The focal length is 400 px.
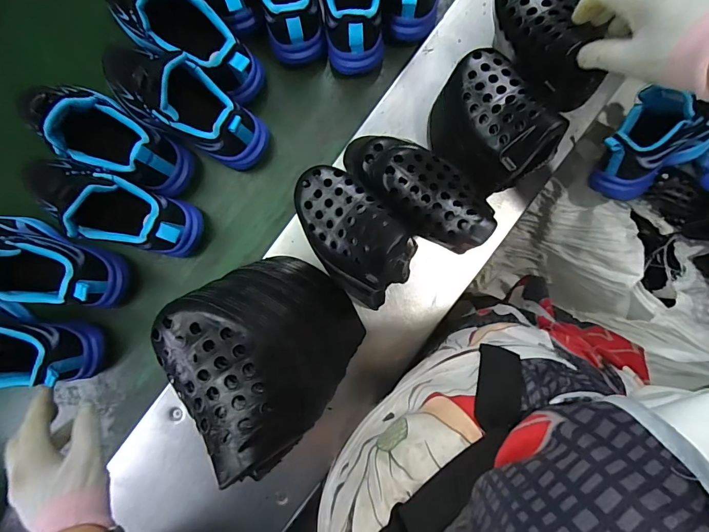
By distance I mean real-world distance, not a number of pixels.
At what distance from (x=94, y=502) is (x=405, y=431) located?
26.6cm

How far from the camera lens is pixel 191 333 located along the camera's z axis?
0.307 m

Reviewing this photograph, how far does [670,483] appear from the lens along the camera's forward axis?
14.1cm

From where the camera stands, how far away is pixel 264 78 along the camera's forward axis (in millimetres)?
545

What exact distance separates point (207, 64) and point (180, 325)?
31.0cm

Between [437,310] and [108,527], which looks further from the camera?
[437,310]

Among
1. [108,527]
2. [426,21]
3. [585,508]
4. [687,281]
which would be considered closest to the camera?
[585,508]

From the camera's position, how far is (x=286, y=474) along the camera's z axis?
53.7 cm

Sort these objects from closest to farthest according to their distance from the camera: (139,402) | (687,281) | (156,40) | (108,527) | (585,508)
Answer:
(585,508)
(108,527)
(156,40)
(139,402)
(687,281)

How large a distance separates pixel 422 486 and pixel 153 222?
1.233 ft

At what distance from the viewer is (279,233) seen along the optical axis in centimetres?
52.0

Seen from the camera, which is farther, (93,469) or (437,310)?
(437,310)

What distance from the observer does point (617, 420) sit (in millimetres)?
173

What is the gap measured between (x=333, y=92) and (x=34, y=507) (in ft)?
1.778

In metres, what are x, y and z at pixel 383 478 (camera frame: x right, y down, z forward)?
(0.021, 0.152, 0.285)

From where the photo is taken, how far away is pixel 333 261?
0.371 m

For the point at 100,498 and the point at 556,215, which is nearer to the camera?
the point at 100,498

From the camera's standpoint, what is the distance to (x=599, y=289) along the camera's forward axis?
0.699 m

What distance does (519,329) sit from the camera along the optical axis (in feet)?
1.349

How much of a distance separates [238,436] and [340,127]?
410 mm

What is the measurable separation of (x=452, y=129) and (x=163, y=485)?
0.583m

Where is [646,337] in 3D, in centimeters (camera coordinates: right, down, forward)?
(51.5, 12.6, 70.2)

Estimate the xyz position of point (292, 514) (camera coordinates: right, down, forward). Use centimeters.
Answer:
(-8.3, 33.4, 53.4)
